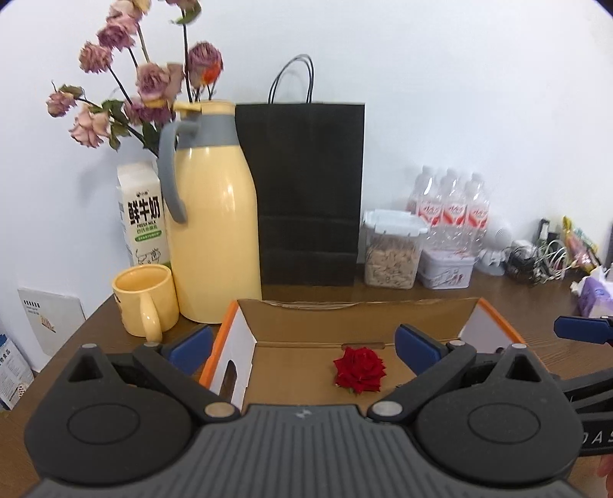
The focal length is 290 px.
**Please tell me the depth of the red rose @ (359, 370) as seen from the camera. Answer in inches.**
11.1in

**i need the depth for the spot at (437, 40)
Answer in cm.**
44.6cm

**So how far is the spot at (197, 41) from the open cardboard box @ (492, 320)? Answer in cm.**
73.7cm

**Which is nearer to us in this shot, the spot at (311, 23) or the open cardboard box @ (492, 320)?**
the open cardboard box @ (492, 320)

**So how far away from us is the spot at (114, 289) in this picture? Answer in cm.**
33.0cm

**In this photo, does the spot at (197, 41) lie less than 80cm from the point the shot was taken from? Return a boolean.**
true

